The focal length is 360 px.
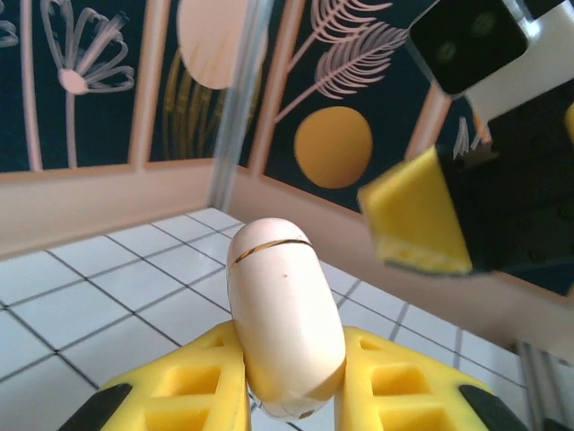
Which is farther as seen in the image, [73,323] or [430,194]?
[73,323]

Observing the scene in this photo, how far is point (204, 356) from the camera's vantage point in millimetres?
72

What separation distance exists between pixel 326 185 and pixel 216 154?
0.946ft

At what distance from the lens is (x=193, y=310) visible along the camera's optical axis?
19.76 inches

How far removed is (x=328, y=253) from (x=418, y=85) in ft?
1.306

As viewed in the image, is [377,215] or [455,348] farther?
[455,348]

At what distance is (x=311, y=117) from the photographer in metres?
0.789

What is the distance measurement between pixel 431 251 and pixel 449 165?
0.161 feet

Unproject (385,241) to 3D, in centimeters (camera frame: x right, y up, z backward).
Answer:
(3.7, -0.9, -13.2)

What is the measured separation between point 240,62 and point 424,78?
0.407m

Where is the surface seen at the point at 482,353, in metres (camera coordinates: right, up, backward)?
(0.334, -0.229, -0.593)

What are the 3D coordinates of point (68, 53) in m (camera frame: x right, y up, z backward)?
(-0.311, 0.235, -0.503)

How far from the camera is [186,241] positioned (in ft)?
2.251

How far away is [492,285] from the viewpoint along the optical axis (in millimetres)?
674

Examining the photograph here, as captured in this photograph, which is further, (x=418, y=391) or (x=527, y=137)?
(x=527, y=137)

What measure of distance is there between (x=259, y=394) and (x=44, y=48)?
58.1 centimetres

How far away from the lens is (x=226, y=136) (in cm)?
87.3

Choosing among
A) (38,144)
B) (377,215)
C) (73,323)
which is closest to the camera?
(377,215)

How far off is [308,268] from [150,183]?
0.719m

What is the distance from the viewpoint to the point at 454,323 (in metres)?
0.718

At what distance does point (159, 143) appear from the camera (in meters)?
0.713

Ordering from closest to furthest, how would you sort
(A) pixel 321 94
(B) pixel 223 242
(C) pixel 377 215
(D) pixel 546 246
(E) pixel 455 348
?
(C) pixel 377 215 < (D) pixel 546 246 < (E) pixel 455 348 < (B) pixel 223 242 < (A) pixel 321 94

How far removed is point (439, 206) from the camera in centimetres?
15.2
